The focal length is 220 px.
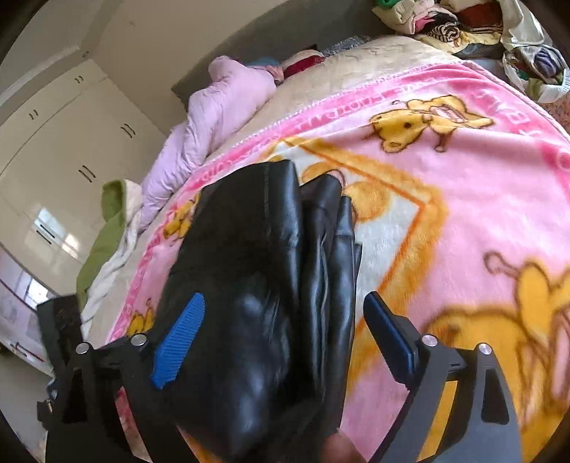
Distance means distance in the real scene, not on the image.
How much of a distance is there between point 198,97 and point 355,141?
3.008 ft

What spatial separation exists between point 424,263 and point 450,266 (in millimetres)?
25

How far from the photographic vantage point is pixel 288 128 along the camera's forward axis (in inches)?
21.06

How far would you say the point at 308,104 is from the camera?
66.3cm

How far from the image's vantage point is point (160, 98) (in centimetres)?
202.1

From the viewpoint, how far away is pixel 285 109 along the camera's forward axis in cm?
76.2

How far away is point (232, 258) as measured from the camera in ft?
0.598

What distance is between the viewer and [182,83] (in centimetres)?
174.4

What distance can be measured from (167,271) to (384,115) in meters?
0.543

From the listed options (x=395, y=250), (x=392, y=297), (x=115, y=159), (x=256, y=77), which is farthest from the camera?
(x=115, y=159)

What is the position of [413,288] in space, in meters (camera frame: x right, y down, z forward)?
(0.109, 0.047, 0.160)

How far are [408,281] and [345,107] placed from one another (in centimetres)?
44.1

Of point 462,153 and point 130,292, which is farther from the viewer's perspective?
point 130,292

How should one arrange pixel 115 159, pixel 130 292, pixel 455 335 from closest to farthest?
pixel 455 335 < pixel 130 292 < pixel 115 159

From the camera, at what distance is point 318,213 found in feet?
0.534

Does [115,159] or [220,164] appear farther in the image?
[115,159]

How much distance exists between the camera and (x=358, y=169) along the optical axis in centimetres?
29.7

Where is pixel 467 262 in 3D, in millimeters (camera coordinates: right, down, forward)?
(153, 25, 139)

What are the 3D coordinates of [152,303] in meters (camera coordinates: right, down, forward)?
(-0.288, 0.155, 0.403)

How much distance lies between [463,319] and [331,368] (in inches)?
4.18

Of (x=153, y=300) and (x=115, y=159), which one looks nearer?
(x=153, y=300)

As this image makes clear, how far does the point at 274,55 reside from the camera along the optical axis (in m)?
1.408

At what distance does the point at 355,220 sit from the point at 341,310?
0.134 metres
